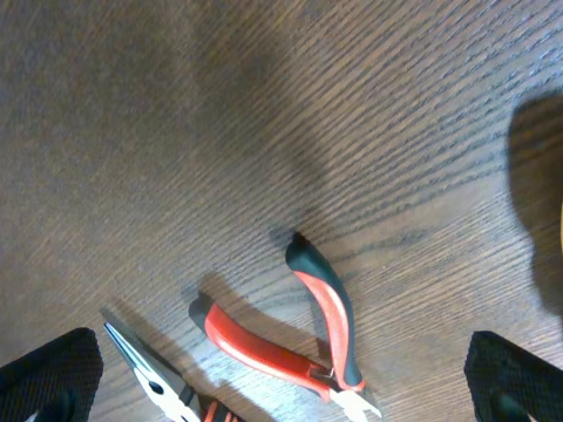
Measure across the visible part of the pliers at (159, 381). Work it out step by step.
Physical size: about 2.0 cm
Opposite edges: (148, 395), (172, 366)
Size in the image = sqrt((172 - 148)^2 + (395 - 366)^2) = 38 px
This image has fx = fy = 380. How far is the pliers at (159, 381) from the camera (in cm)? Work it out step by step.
Distance from the camera = focal length * physical size / size in the image = 380 * 2.0 / 38 = 20.0 cm
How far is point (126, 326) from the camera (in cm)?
20.9
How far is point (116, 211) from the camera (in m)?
0.174
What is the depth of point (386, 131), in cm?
13.4
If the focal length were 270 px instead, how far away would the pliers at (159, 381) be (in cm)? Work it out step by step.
Distance from the camera = focal length * physical size / size in the image = 270 * 2.0 / 38 = 14.2 cm
